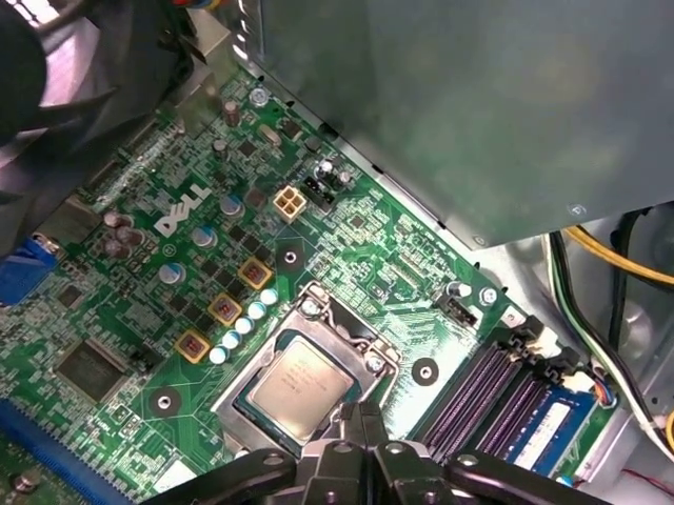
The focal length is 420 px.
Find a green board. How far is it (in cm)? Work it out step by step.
Position in the image: (380, 260)
Endpoints: (107, 477), (370, 176)
Apparent span = sqrt((370 - 107)^2 + (477 - 176)^2) = 400 px
Actual span: about 16.0 cm
Distance from the camera = focal length * actual span / apparent span = 420 * 16.0 / 400 = 16.8 cm
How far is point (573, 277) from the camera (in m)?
0.203
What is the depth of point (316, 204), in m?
0.180
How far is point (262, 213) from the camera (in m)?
0.176
